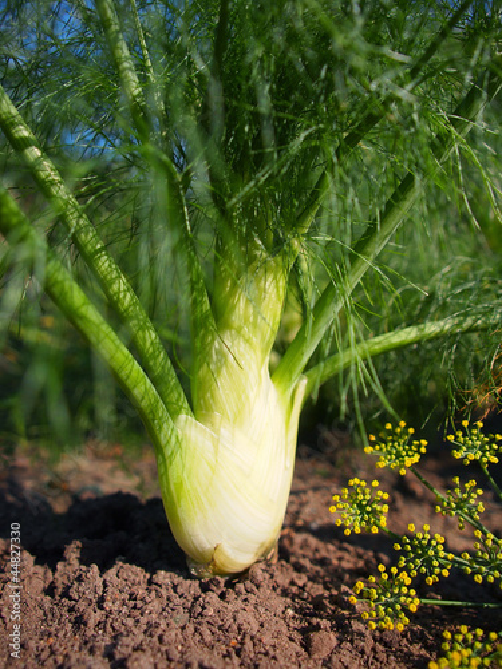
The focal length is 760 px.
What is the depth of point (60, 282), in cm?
33.9
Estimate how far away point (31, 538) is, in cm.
44.1
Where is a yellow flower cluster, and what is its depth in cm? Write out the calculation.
Location: (387, 598)
Endpoints: (383, 565), (387, 628)
Apparent span = sqrt((387 - 383)^2 + (628 - 565)^2) = 63 px
True span: about 3.0 cm
Depth = focal length * true span / apparent span = 760 * 3.0 / 63 = 36.2 cm
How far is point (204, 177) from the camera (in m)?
0.376
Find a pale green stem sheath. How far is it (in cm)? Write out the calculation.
Location: (237, 432)
Endpoints: (221, 571), (256, 261)
Apparent span = sqrt((256 - 221)^2 + (571 - 261)^2) = 312 px
True span: about 16.4 cm
Depth = focal length * true span / apparent span = 760 * 16.4 / 312 = 39.9 cm
